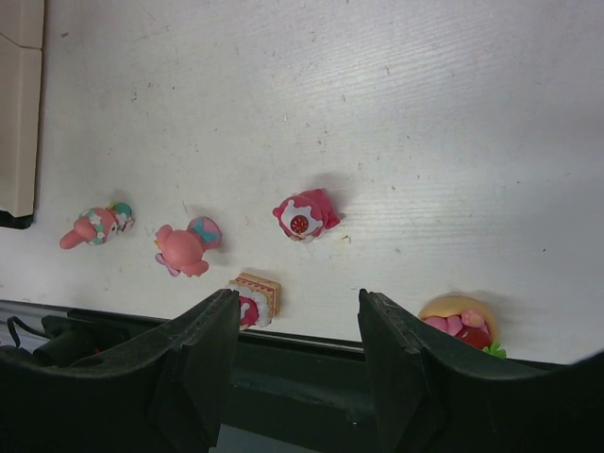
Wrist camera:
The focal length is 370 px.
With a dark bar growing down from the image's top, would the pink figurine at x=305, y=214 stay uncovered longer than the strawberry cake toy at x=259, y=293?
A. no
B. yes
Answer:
A. no
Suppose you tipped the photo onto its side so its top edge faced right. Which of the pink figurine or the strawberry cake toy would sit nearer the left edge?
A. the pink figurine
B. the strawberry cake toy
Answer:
B. the strawberry cake toy
